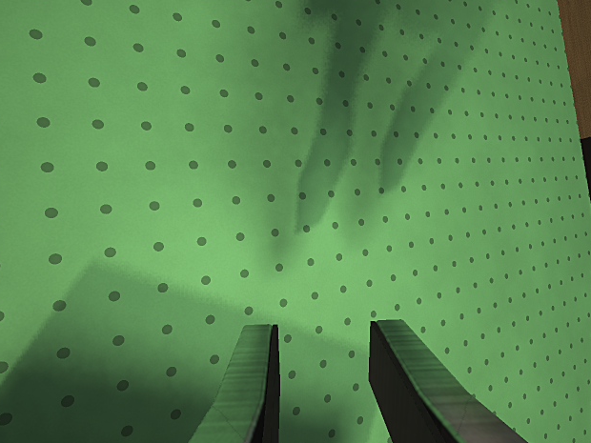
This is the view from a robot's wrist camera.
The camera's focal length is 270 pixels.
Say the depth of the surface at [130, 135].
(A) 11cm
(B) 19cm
A
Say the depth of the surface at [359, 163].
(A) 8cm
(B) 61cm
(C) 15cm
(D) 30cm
C
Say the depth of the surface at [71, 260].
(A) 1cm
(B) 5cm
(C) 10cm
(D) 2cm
C
